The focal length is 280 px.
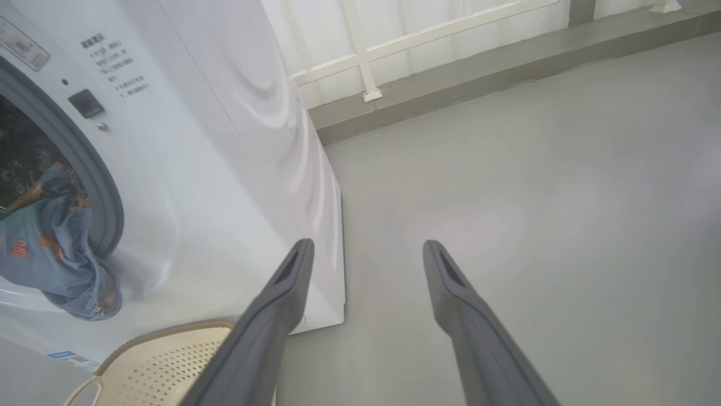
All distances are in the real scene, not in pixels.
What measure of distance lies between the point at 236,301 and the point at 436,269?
0.41 meters

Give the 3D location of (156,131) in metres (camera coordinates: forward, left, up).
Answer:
(0.245, 0.180, 0.084)

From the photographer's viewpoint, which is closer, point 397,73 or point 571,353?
point 571,353

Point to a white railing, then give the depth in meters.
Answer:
(365, 50), 1.028 meters

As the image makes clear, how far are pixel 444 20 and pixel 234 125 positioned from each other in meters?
1.07

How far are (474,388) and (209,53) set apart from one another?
35.7cm

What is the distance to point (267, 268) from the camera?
1.249 feet

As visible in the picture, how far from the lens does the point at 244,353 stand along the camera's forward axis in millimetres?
64

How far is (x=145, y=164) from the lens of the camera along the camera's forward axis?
283 millimetres

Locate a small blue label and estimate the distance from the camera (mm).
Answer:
(71, 358), 523 mm

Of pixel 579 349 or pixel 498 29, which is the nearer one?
pixel 579 349

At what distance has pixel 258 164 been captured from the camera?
0.33 m

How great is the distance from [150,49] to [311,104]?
107.5 cm

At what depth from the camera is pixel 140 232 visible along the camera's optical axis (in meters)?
0.34

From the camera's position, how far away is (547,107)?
33.00 inches

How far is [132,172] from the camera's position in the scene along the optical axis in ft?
0.95

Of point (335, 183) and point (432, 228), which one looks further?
point (335, 183)

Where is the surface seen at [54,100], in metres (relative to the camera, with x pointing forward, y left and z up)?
(0.237, 0.275, 0.113)

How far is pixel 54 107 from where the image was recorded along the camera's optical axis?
242 mm
